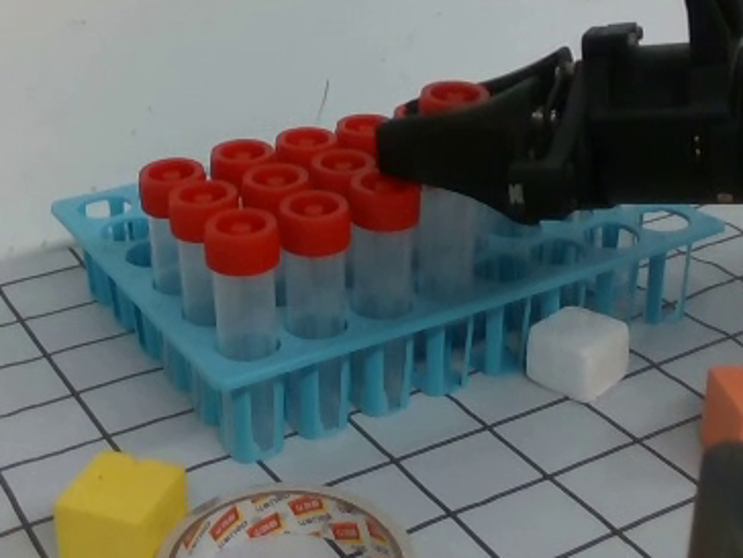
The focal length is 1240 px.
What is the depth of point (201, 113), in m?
0.760
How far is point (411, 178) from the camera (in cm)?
51.5
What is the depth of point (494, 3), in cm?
86.0
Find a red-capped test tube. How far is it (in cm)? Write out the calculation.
Position in the image: (162, 174)
Opposite edges: (152, 269), (176, 157)
Size in pixels = √((176 - 152)² + (269 - 157)²) = 115 px
Real size ≈ 5.4 cm
Distance from the camera = focal length · real size / size in pixels = 1240 · 5.4 / 115 = 58.2 cm
